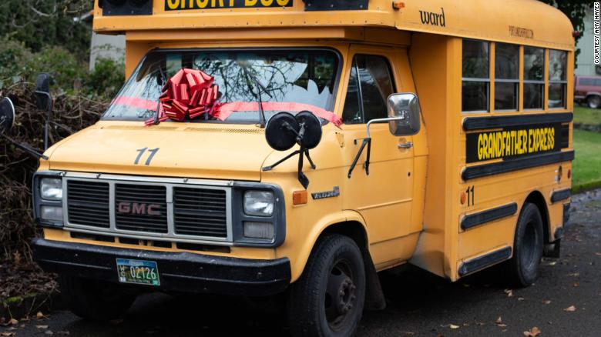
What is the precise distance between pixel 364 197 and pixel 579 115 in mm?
27785

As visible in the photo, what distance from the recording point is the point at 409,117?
5.79 m

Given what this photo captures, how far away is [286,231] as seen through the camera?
516 centimetres

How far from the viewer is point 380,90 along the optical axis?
6.48 metres

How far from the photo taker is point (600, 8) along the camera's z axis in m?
12.5

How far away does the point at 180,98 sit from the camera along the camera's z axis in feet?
20.0

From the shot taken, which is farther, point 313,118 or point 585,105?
point 585,105

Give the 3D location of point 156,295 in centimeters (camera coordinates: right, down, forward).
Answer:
(-125, 110, 755)

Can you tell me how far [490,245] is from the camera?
7.53 meters

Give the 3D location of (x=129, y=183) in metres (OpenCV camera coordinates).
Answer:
(-1.08, 0.09, 5.47)

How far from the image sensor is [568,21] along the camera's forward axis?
9.20m

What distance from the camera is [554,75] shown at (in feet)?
28.7

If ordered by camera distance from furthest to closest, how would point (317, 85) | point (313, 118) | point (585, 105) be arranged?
1. point (585, 105)
2. point (317, 85)
3. point (313, 118)

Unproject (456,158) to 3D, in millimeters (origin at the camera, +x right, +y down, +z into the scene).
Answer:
(1218, -81, 6789)

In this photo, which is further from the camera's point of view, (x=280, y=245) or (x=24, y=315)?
(x=24, y=315)

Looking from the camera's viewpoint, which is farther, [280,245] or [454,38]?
[454,38]

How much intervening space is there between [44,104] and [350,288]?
2.56m

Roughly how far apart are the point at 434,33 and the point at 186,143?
2.14 metres

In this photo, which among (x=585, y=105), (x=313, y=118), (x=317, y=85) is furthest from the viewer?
(x=585, y=105)

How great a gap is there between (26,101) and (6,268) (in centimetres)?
151

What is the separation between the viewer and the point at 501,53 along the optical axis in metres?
7.61

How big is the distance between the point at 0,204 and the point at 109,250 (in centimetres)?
229

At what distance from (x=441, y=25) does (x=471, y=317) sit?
7.84ft
